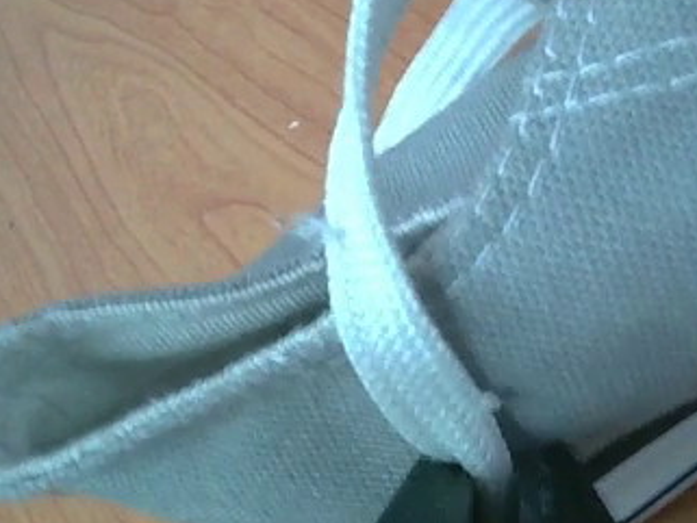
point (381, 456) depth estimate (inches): 4
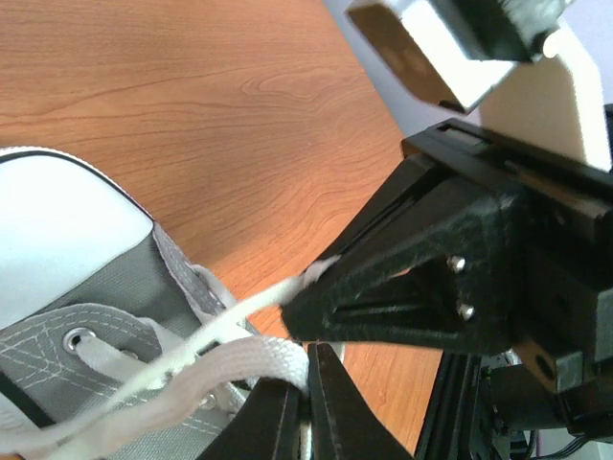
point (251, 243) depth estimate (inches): 10
